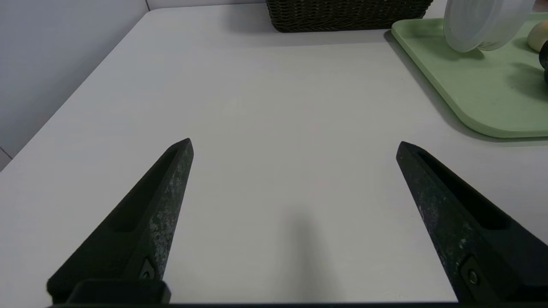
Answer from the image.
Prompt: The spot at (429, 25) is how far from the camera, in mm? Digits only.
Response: 418

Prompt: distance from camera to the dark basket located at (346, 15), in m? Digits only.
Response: 0.413

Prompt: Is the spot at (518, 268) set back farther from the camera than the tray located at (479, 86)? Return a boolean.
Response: False

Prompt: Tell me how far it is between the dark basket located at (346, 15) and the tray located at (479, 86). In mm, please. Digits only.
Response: 210

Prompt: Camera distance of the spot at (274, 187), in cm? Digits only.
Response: 22.1

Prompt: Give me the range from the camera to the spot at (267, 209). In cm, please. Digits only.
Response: 20.7

